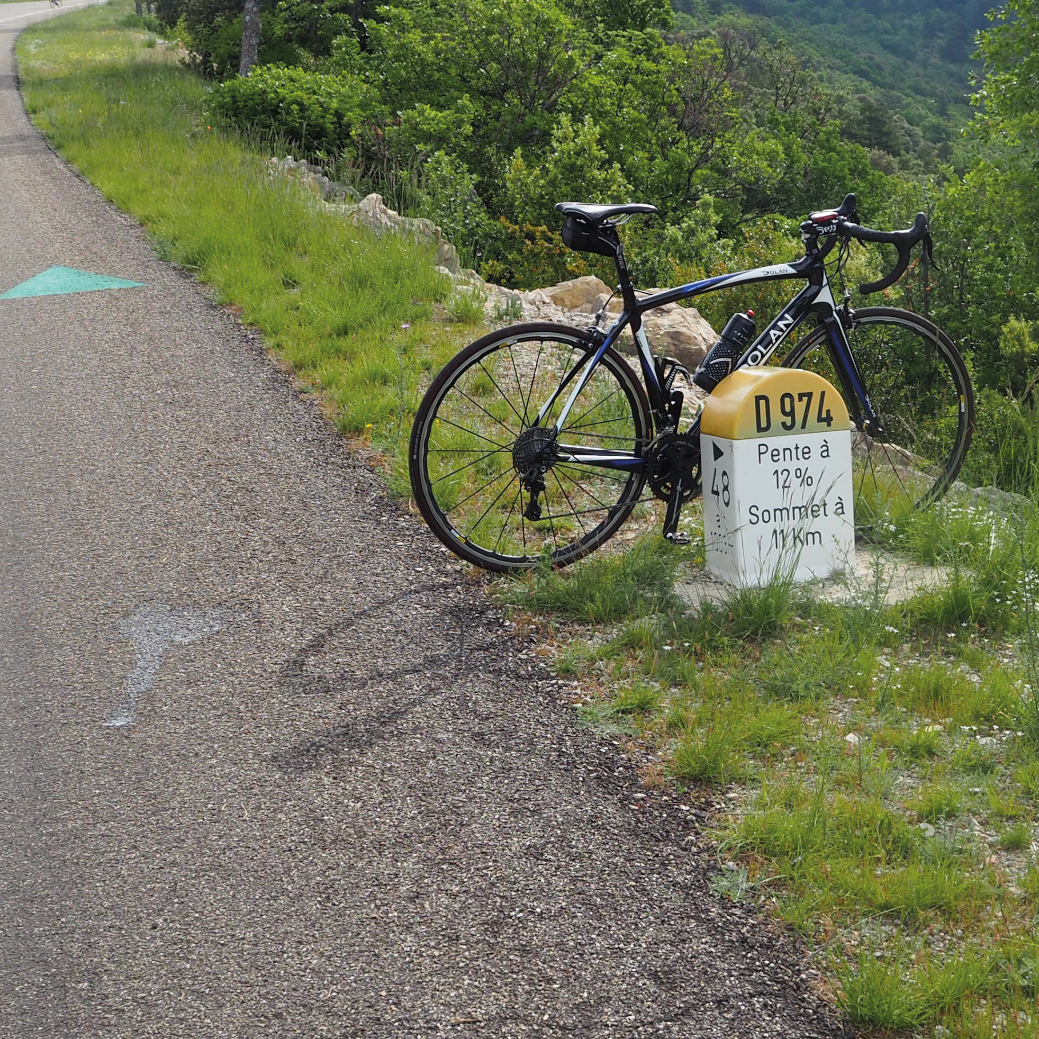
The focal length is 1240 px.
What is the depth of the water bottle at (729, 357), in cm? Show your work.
Edge pixels: (753, 314), (703, 391)
True span ≈ 34.4 cm
Span in pixels = √((753 − 703)² + (391 − 314)²) = 92 px
Distance from the camera = focal length × true span ÷ span in pixels = 1240 × 34.4 ÷ 92 = 463.7 cm
